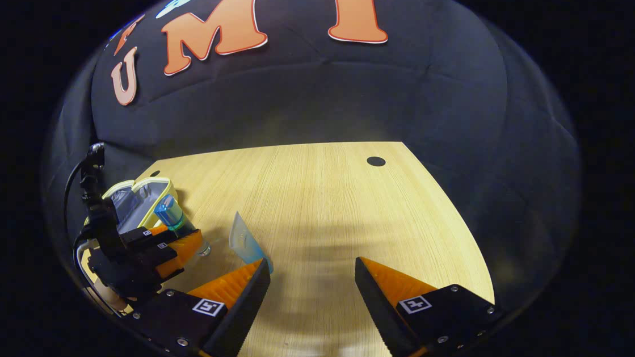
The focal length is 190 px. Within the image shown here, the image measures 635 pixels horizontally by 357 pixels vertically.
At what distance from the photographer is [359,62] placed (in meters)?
0.386

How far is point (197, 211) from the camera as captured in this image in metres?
0.358

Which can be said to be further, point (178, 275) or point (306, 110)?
point (306, 110)

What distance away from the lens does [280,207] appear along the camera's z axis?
0.366 m

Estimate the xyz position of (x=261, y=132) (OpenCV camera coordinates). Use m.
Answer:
(-0.181, -0.171, 0.556)

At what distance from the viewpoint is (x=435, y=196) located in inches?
14.26

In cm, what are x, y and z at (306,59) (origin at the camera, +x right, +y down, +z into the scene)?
(-2.4, -35.2, 38.1)

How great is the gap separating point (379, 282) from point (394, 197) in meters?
0.300

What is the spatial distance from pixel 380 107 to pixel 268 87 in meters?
0.333

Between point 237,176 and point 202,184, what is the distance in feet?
0.380

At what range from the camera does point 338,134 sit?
570 millimetres

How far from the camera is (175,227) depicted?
0.658 ft

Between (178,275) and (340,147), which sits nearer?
(178,275)

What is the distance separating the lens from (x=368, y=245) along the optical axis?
27.9 cm

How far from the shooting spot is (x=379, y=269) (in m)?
0.119

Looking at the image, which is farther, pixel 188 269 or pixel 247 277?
pixel 188 269

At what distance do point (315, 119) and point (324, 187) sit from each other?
0.252 m

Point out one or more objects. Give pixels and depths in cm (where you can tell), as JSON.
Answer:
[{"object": "bottle", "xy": [170, 213], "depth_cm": 19.4}, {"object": "tube", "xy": [244, 240]}, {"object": "case", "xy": [139, 201]}]
